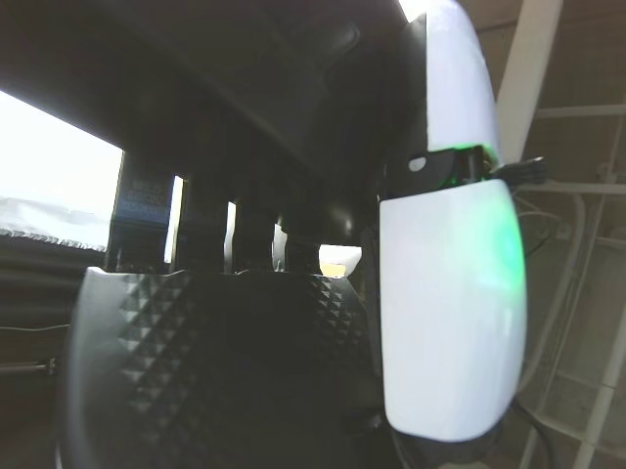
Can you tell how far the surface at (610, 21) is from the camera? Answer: 149.5 centimeters
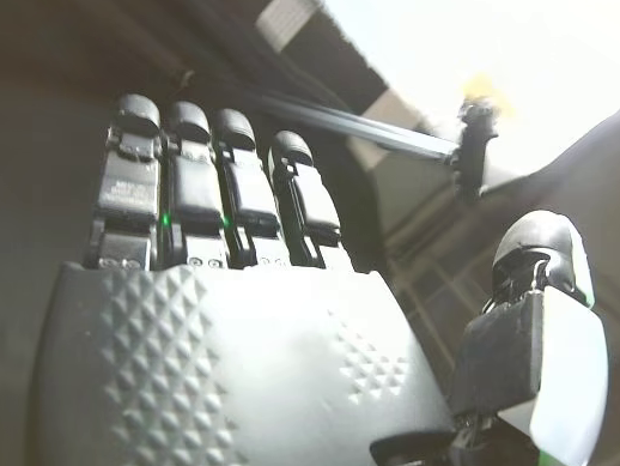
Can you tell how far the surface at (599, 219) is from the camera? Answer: 177.6 centimeters
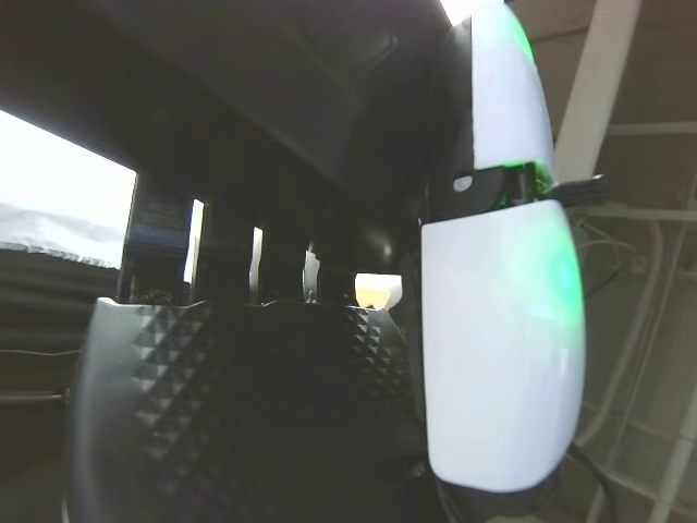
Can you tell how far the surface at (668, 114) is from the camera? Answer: 149.0 centimeters
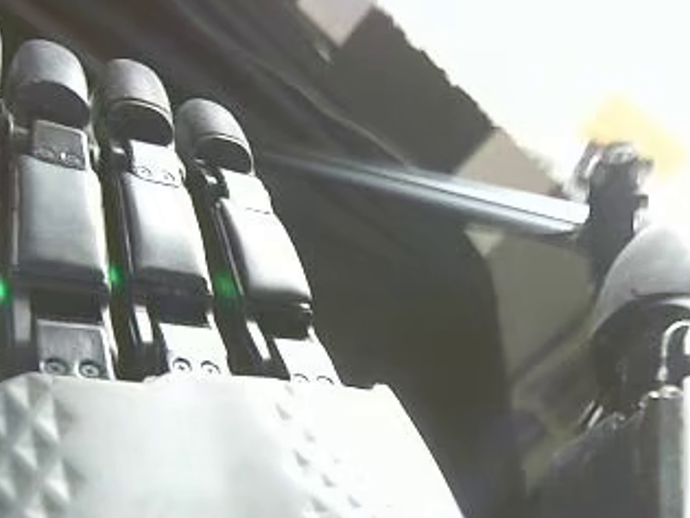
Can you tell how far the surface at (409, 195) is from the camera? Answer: 62.3 centimeters
